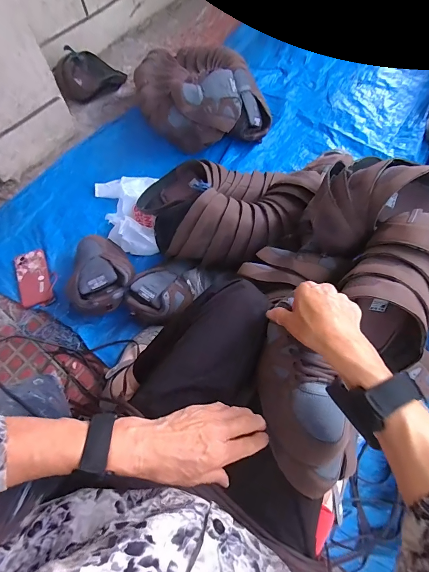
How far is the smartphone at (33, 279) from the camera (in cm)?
85.0
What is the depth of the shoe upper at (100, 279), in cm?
79.0
